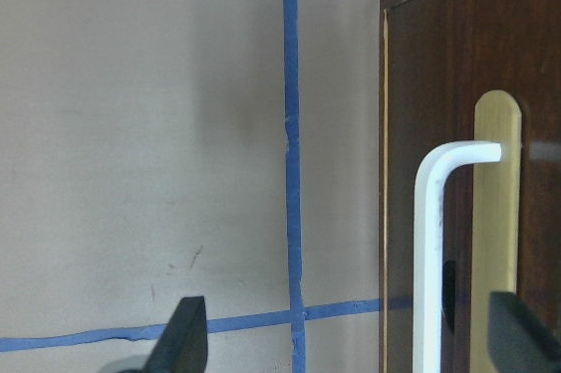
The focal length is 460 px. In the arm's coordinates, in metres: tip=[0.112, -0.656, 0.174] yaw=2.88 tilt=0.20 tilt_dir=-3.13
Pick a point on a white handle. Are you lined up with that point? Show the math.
White handle: pixel (450, 156)
Going straight down, the gripper lands at: (282, 205)
Gap right in the image ≈ 0.047 m
Gap up in the image ≈ 0.048 m
Image right, in the arm's axes = (cos(yaw), sin(yaw)) = (cos(2.88), sin(2.88)) = (-0.966, 0.259)
Image up, in the arm's axes = (-sin(yaw), cos(yaw)) = (-0.259, -0.966)
Move = gap right × image right + gap up × image up = 0.047 × (-0.966, 0.259) + 0.048 × (-0.259, -0.966) = (-0.058, -0.034) m
Target = tip + move = (0.112, -0.656) + (-0.058, -0.034) = (0.054, -0.690) m
Length of the move = √((-0.058)² + (-0.034)²) = 0.067 m
Lined up (within 0.02 m)? 0.067 ≥ 0.02, so no
